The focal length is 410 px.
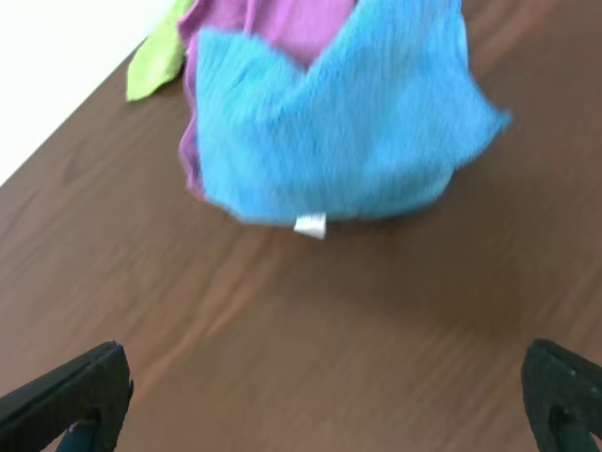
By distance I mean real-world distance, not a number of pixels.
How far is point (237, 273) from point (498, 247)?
159 millimetres

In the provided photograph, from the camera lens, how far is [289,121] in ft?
0.631

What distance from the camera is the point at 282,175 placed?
0.665 feet

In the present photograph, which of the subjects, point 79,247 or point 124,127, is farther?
point 124,127

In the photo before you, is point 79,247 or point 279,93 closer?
point 279,93

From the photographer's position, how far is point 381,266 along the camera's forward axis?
8.86 inches

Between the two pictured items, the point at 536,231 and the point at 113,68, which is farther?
the point at 113,68

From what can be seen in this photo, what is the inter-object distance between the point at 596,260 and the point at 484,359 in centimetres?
6.8

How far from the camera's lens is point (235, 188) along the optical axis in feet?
0.721

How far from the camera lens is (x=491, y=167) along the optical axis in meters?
0.217

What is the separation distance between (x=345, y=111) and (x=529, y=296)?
12.4 centimetres

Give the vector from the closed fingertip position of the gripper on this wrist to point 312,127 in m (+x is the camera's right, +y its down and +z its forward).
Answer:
(0.002, -0.082, 0.100)

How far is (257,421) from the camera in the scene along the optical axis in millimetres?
225

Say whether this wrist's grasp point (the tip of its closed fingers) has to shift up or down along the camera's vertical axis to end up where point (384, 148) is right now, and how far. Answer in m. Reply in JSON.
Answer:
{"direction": "up", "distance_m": 0.074}

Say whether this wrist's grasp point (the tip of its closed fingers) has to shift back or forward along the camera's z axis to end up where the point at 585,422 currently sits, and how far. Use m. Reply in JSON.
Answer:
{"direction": "back", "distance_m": 0.023}

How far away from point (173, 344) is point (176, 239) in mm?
78

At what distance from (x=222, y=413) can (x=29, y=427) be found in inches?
7.34

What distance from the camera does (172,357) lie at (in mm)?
269

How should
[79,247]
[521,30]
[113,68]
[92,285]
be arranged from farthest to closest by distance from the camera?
[113,68]
[79,247]
[92,285]
[521,30]

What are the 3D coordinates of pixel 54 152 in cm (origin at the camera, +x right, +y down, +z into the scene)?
(-26.3, -7.9, 44.5)

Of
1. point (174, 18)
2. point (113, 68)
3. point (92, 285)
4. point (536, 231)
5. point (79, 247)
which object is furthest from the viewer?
point (113, 68)

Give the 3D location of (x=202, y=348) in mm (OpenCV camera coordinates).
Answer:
(-62, 77, 260)

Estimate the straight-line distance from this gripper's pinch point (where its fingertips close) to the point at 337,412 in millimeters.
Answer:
128

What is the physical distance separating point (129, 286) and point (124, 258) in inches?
1.08

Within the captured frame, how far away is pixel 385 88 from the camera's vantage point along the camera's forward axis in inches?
8.08

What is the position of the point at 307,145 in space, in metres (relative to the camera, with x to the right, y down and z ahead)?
(0.004, -0.039, 0.197)

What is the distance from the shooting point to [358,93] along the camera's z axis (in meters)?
0.197
